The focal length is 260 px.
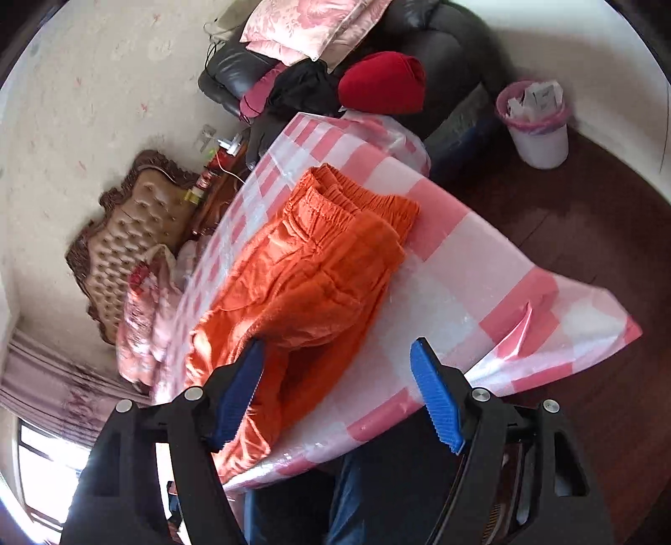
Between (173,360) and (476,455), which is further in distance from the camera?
(173,360)

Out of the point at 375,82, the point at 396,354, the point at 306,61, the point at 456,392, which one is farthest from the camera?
the point at 306,61

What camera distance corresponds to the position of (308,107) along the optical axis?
2.001ft

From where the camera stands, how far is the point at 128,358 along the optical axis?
1.46m

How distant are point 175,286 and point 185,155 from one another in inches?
32.57

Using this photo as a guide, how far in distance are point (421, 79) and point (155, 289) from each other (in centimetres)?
159.4

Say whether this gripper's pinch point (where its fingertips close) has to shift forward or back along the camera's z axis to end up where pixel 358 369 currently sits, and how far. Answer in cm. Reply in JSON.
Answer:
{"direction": "forward", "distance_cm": 4.6}

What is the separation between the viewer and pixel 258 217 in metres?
0.41

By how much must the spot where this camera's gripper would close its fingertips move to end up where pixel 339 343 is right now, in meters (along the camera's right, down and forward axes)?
(0.001, 0.011, 0.055)

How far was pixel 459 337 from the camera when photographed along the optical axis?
13.2 cm

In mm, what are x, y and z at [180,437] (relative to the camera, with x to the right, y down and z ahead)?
(-43, 44, 51)

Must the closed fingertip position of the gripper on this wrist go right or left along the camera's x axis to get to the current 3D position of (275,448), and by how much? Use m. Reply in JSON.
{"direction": "left", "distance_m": 0.062}

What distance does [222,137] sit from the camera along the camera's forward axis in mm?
1305

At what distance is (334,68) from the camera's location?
0.55m

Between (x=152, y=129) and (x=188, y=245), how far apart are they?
834 mm

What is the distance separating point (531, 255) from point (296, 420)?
28.39 inches

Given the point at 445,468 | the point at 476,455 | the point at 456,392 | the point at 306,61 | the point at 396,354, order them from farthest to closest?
the point at 306,61, the point at 445,468, the point at 396,354, the point at 456,392, the point at 476,455

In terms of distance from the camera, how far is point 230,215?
1.884 ft

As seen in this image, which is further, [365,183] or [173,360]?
[173,360]

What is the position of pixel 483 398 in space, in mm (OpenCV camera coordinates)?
(48, 39, 68)

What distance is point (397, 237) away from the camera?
163mm

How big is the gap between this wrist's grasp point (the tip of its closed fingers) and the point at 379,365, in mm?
50

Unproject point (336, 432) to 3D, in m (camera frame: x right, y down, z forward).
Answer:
(0.000, 0.115, 0.169)

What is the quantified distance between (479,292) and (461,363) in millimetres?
42

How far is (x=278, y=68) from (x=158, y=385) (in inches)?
83.58

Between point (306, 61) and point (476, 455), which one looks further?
point (306, 61)

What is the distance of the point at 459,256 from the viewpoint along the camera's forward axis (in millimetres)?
147
